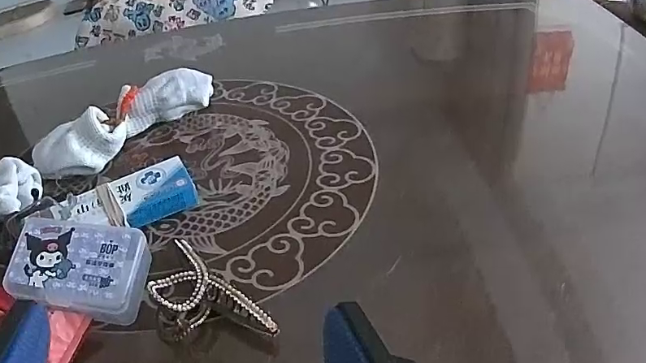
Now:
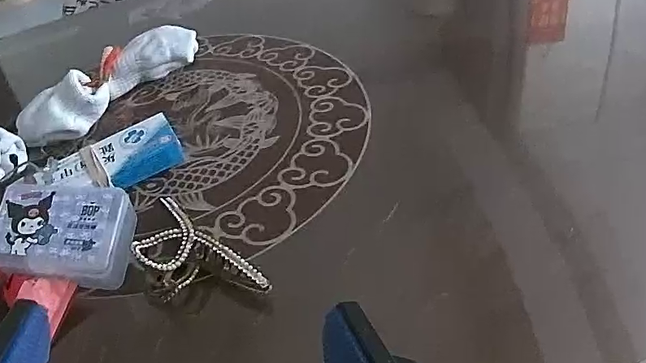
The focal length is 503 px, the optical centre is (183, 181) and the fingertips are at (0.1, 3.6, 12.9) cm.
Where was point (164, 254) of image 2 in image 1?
[177, 295]
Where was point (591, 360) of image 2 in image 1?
out of view
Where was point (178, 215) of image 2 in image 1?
[192, 258]
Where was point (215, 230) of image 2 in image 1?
[226, 273]
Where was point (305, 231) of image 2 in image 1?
[312, 279]
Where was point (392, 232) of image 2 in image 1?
[394, 284]
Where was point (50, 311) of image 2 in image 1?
[65, 342]
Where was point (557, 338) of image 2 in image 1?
out of view
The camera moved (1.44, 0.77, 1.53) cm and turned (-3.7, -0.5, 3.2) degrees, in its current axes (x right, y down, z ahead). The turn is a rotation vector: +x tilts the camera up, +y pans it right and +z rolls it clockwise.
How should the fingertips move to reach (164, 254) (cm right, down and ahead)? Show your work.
In image 1: (177, 295)
Lens distortion: small
Without the rotation = (177, 295) rotated by (3.7, 0.5, -3.2) degrees = (187, 261)
Disparity in x = 187 - 164 = 23 px
Pixels from centre = 187 - 183 = 4 px
Depth = (focal length × move right - pixels from centre × move ahead) / disparity = (503 × 1.44 - 4 × 1.53) / 23 = (724.32 - 6.12) / 23 = 718.2 / 23 = 31.2 cm
Right of the camera = (x - centre x) × depth / focal length = (164 - 183) × 31.2 / 503 = -1.2 cm
Down from the camera = (y - centre y) × depth / focal length = (254 - 181) × 31.2 / 503 = 4.5 cm
From the fingertips = (right, down, depth) - fingertips = (-1.2, 4.5, 31.2) - (0.1, 3.6, 12.9) = (-1.3, 0.9, 18.3) cm
Would closing now pinch that exact spot? no
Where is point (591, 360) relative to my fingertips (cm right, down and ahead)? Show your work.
In image 1: out of view, so can't triangulate
Estimated depth ≈ 18.4 cm
Right of the camera ≈ 21.3 cm
Down from the camera ≈ 9.4 cm
From the fingertips = (right, down, depth) - fingertips = (21.3, 9.4, 18.4) - (0.1, 3.6, 12.9) = (21.2, 5.8, 5.5) cm
Would closing now pinch that exact spot? no
